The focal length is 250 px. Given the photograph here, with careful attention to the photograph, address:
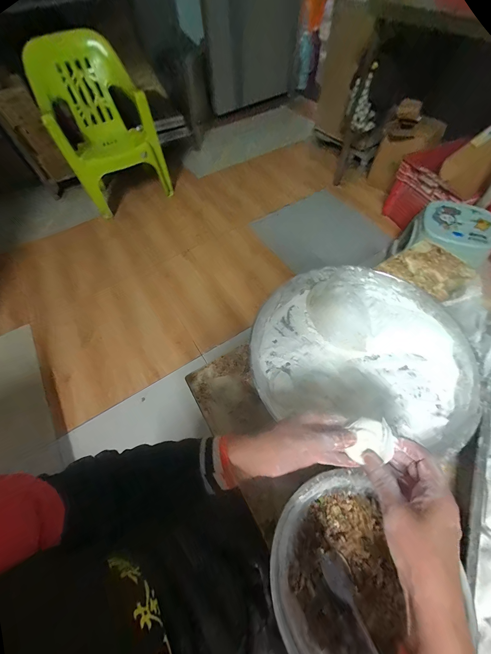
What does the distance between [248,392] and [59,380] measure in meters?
1.099

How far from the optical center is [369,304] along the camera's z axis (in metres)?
0.539

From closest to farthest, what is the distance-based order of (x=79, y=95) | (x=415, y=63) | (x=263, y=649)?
1. (x=263, y=649)
2. (x=415, y=63)
3. (x=79, y=95)

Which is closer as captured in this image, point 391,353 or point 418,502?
point 418,502

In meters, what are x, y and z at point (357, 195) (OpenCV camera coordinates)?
(0.713, -0.834, 1.589)

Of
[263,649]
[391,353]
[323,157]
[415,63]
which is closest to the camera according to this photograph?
[263,649]

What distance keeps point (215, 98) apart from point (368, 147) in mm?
1326

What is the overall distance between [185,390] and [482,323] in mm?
908

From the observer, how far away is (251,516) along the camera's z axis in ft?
1.307

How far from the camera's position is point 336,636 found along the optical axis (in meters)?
0.300

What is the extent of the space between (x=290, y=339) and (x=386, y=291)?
0.794 feet

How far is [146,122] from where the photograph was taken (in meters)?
1.314

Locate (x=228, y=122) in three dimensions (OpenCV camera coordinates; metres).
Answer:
(-0.144, -1.720, 2.101)

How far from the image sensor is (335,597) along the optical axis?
1.049 ft

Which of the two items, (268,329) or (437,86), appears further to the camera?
(437,86)

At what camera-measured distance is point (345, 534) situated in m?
0.351

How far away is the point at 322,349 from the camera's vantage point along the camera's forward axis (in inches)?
20.03

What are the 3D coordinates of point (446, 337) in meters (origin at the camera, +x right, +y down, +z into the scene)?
(0.389, 0.020, 0.484)

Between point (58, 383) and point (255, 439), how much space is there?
3.989 ft

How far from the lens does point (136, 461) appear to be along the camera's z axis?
1.107 feet

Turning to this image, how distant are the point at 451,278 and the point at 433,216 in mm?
580

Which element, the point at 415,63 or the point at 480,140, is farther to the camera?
the point at 415,63

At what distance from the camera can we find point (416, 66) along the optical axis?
119.3cm
